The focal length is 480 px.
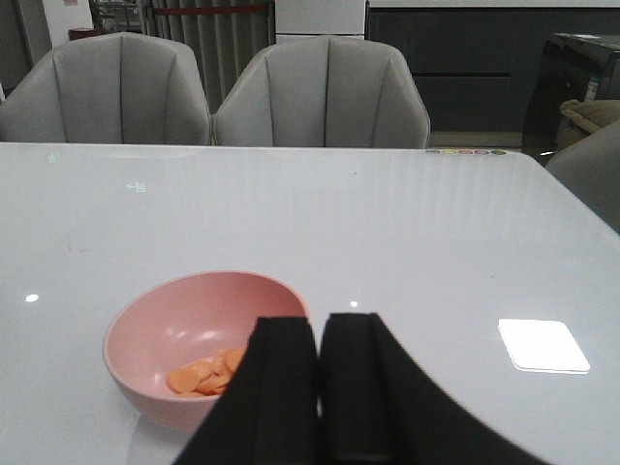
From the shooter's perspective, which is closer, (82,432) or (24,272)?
(82,432)

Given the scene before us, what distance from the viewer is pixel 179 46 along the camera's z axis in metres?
1.156

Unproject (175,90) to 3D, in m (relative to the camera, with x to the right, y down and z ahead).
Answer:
(-0.304, -0.303, 1.108)

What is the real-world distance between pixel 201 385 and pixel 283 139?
0.872 metres

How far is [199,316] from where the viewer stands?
374mm

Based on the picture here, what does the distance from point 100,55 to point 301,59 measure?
1.601 ft

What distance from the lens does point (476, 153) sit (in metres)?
0.838

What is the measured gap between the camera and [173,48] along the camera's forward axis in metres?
1.145

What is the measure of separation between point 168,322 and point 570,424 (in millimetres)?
288

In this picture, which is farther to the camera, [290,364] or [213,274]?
[213,274]

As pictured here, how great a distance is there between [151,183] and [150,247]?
0.208 m

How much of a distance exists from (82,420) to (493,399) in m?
0.281

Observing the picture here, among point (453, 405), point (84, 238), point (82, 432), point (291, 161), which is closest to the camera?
point (453, 405)

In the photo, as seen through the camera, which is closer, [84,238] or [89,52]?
[84,238]

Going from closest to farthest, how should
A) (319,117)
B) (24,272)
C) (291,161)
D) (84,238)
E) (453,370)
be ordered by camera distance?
(453,370) < (24,272) < (84,238) < (291,161) < (319,117)

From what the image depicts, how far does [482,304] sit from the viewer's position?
438mm

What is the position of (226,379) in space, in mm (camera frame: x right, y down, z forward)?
(-56, 110, 333)

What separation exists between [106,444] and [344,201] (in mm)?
426

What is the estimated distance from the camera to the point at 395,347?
0.324 feet

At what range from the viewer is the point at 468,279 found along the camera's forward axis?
475 mm

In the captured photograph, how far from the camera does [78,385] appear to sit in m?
0.350

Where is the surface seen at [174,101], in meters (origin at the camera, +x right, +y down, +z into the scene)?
(-0.307, -0.278, 1.109)

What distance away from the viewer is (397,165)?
781 mm
